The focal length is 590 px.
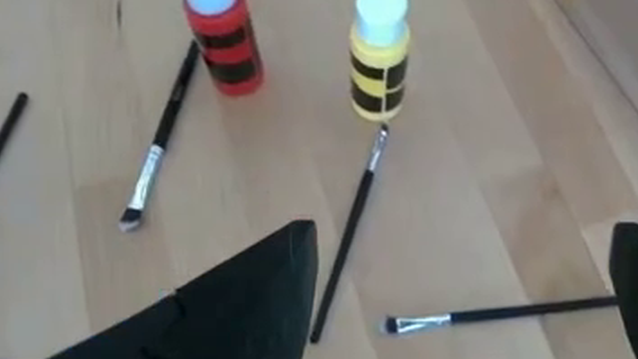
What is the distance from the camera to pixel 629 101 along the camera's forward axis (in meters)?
0.374

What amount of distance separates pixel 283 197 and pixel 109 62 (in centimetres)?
15.5

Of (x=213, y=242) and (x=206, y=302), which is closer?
(x=206, y=302)

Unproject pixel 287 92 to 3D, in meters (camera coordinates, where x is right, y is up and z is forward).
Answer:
(-0.020, 0.058, 0.395)

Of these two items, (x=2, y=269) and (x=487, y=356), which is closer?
(x=487, y=356)

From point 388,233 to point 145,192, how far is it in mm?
146

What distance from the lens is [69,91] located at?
405 millimetres

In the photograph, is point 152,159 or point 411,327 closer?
point 411,327

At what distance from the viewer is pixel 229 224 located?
360 mm

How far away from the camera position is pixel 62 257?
14.18 inches

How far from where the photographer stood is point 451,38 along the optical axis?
0.404m

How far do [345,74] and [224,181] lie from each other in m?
0.107

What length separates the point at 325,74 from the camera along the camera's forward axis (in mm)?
399

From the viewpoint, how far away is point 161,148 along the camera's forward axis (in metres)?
0.378

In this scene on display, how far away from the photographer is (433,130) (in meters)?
0.376

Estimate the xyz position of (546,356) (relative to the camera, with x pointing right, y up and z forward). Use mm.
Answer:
(126, -98, 314)

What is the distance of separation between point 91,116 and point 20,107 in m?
0.043

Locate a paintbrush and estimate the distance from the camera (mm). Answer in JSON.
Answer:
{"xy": [500, 314], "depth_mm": 322}
